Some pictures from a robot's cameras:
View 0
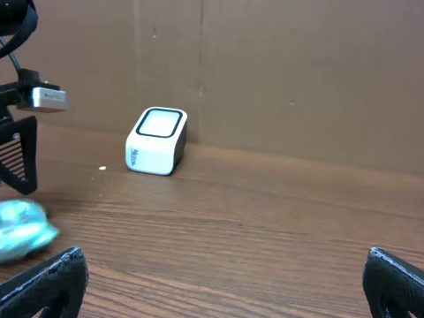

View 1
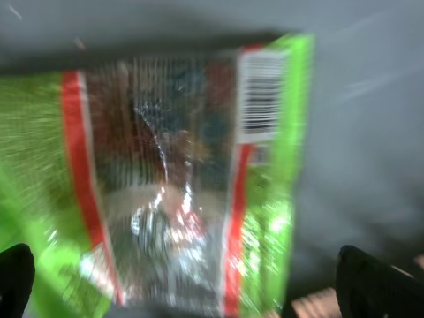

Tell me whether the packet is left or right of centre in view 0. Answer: Left.
